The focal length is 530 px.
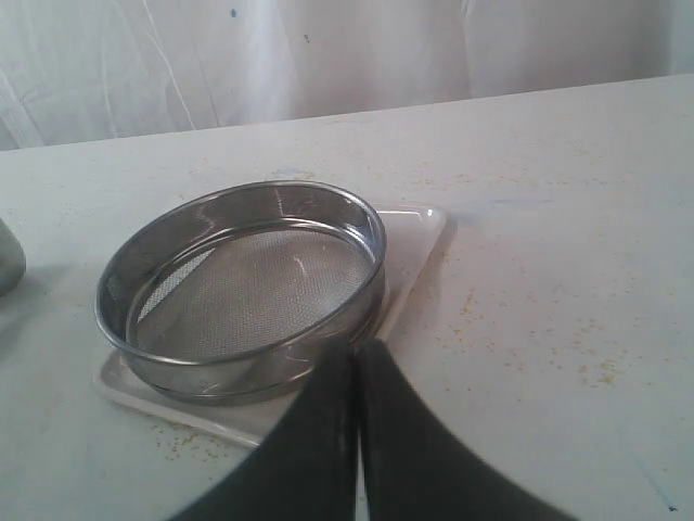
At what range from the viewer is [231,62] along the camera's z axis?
804mm

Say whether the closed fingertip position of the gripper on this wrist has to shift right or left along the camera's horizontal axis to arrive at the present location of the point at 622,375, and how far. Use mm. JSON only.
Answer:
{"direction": "right", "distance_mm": 155}

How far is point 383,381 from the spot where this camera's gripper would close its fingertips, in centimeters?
2.8

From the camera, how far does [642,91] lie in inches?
23.85

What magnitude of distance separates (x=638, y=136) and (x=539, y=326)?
0.288m

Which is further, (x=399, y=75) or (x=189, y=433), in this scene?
(x=399, y=75)

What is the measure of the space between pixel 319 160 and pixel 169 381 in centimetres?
35.6

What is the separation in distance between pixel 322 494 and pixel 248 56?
800 mm

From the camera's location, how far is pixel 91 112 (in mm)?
906

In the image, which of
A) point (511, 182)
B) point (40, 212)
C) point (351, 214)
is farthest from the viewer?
point (40, 212)

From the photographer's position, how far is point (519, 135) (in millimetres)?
578

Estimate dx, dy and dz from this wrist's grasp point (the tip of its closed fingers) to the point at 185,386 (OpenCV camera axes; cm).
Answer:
(-9.7, 5.5, 20.2)

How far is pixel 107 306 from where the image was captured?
1.229 feet

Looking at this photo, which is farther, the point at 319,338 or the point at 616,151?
the point at 616,151

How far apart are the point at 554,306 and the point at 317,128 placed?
43.5 cm

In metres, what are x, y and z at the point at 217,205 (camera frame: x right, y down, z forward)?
(-0.111, -0.028, 0.463)

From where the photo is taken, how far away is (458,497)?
0.061 metres

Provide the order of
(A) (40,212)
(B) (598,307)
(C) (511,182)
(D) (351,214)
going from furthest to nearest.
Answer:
(A) (40,212) > (C) (511,182) > (D) (351,214) > (B) (598,307)

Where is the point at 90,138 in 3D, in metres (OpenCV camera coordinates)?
(-0.442, -0.173, 0.934)

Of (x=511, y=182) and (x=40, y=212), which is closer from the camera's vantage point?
(x=511, y=182)

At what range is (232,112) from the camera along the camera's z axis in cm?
84.7

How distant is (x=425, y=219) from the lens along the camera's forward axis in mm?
470

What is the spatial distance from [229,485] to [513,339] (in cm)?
30.3

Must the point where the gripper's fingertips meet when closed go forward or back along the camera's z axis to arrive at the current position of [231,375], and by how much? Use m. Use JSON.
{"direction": "forward", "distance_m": 0.187}

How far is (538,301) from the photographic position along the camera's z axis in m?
0.367

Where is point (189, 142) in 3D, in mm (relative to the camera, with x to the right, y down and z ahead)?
(-219, -134, 752)

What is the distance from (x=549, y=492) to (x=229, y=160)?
52.9 cm
